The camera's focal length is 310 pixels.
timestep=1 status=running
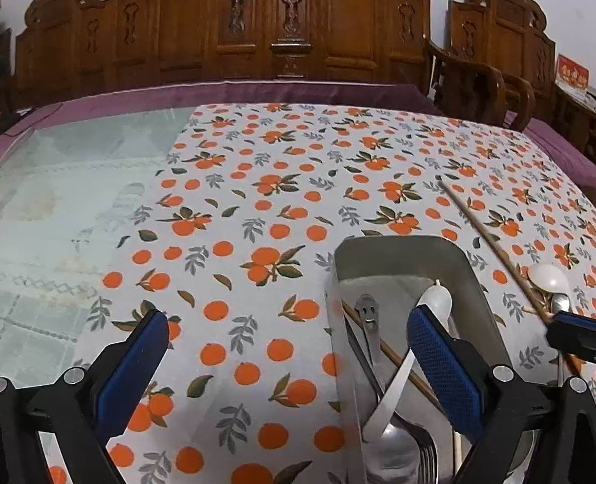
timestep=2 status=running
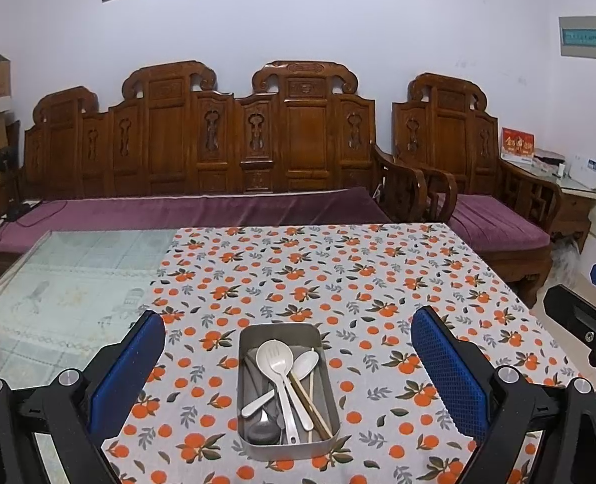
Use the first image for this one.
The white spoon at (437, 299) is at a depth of 249 mm.
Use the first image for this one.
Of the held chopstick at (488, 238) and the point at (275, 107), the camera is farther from the point at (275, 107).
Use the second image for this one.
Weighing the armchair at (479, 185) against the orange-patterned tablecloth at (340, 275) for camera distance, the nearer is the orange-patterned tablecloth.
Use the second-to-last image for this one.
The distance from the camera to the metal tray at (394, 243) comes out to 262 mm.
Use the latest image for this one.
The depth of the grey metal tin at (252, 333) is 468 mm.
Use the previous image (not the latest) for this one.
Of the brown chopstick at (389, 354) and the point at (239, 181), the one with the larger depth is the point at (239, 181).
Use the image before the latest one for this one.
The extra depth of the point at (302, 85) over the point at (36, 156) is 562 mm.
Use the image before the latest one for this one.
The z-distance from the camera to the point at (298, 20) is 990 mm.
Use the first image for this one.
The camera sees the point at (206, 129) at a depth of 503 mm.
